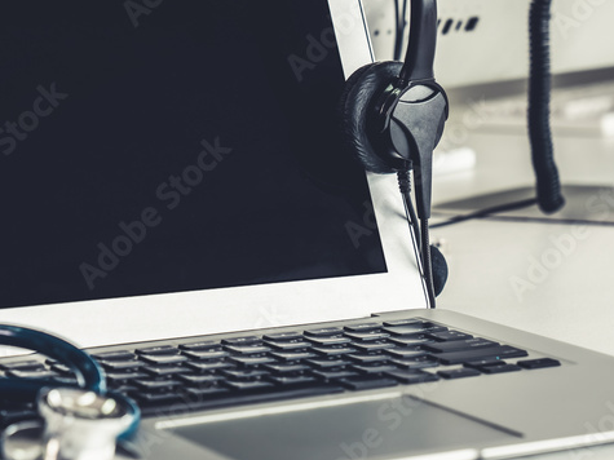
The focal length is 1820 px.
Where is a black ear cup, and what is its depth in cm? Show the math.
Position in the image: (362, 115)
Edges: (369, 65), (370, 171)
Size in pixels = sqrt((370 - 369)^2 + (171 - 65)^2) = 106 px
Actual size: about 5.0 cm
Distance from the camera = focal length * actual size / size in pixels = 1820 * 5.0 / 106 = 85.8 cm
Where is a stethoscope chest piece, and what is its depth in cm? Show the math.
Position in the image: (78, 437)
Edges: (10, 425), (142, 456)
Size in pixels = sqrt((142 - 10)^2 + (456 - 425)^2) = 136 px
Actual size: about 4.6 cm
Distance from the camera = focal length * actual size / size in pixels = 1820 * 4.6 / 136 = 61.6 cm
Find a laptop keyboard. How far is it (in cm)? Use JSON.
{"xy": [252, 370], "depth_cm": 73.7}
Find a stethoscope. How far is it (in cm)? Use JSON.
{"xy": [16, 452], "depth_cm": 62.9}
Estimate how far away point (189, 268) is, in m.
0.818
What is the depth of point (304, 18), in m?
0.890
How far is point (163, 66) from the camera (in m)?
0.851
